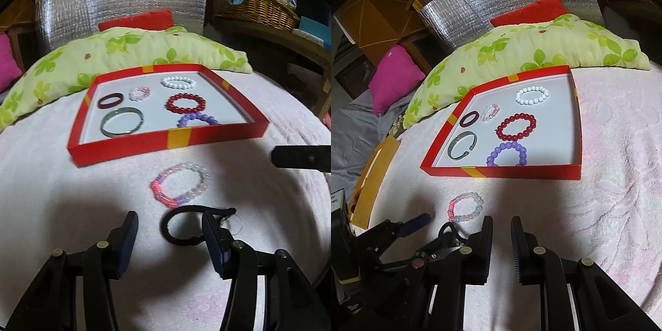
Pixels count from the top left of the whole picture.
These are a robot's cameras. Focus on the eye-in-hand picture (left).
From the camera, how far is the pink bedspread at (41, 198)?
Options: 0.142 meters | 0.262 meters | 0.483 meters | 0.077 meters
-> 0.142 meters
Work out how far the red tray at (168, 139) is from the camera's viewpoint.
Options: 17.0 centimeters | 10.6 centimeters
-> 17.0 centimeters
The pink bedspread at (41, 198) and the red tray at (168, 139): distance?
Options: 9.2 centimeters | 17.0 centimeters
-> 17.0 centimeters
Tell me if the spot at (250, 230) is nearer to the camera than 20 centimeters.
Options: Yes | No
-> Yes
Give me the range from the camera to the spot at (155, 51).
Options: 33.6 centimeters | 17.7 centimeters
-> 33.6 centimeters
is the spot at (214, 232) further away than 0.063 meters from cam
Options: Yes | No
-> Yes
